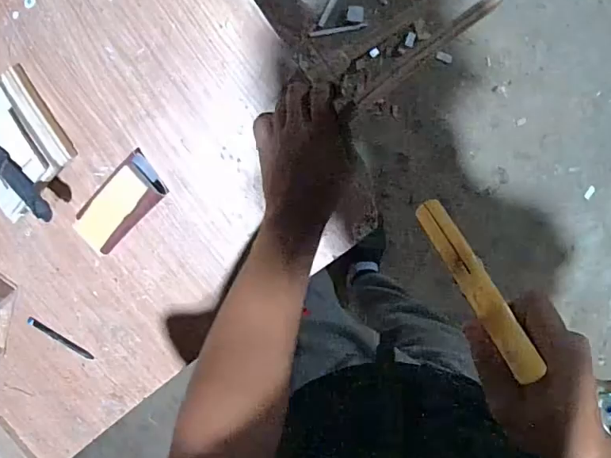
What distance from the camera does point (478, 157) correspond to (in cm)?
125.7

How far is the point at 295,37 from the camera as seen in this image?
117.3 cm

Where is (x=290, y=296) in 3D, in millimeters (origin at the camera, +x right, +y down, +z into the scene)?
(-13, 56, 406)

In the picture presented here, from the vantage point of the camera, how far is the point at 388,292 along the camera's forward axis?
1170mm

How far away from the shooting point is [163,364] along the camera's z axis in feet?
1.907

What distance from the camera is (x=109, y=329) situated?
0.569m

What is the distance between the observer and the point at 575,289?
135.3cm

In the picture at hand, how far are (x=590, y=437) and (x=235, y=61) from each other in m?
0.462

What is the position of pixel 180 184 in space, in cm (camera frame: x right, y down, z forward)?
(-13.8, -4.9, 52.1)

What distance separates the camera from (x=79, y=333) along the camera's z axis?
22.45 inches

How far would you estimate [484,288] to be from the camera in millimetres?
289

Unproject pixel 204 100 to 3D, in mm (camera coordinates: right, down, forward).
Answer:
(-110, -134, 496)

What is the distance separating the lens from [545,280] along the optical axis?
1.341 meters
